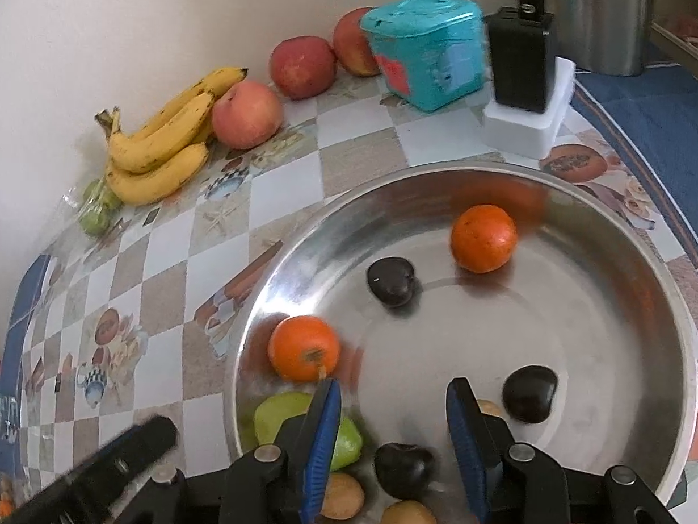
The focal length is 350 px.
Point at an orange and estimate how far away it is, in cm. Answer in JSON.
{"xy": [484, 235], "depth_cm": 16.6}
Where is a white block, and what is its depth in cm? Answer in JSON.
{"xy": [520, 132], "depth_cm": 20.3}
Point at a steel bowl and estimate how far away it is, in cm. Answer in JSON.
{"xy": [583, 301], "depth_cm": 16.6}
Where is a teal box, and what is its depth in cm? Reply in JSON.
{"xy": [425, 40], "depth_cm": 19.7}
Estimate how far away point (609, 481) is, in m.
0.062
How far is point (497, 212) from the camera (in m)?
0.169
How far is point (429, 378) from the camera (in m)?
0.175
